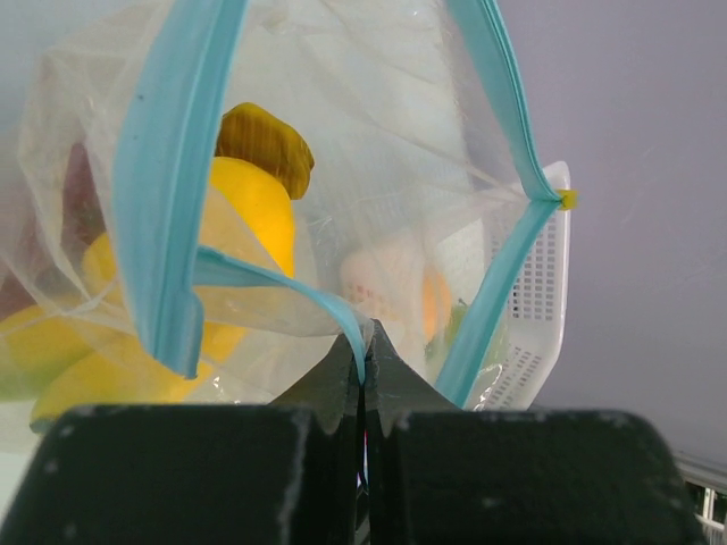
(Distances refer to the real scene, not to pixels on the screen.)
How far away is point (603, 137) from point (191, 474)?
569mm

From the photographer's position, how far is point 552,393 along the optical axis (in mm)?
759

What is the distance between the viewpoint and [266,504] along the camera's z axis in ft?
0.098

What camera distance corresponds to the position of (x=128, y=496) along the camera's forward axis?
0.099ft

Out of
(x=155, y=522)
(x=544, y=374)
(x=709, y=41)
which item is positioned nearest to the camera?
(x=155, y=522)

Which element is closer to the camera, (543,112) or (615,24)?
(615,24)

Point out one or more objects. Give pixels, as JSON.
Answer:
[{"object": "yellow pear", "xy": [252, 186]}, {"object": "zip strip", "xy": [340, 321]}]

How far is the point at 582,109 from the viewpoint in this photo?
19.34 inches

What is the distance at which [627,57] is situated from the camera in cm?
44.2

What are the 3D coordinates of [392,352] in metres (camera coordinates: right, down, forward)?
(0.007, 0.021, 0.115)

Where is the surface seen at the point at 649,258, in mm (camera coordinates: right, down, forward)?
(350, -17, 540)

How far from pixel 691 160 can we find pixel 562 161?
5.01 inches

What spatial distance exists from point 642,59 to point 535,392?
0.375m

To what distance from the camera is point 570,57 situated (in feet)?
1.539

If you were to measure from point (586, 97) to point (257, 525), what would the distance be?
0.559 meters

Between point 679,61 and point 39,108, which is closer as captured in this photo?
point 39,108

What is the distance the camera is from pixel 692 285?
52.6 centimetres

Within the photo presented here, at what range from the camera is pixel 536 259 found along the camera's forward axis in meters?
0.566
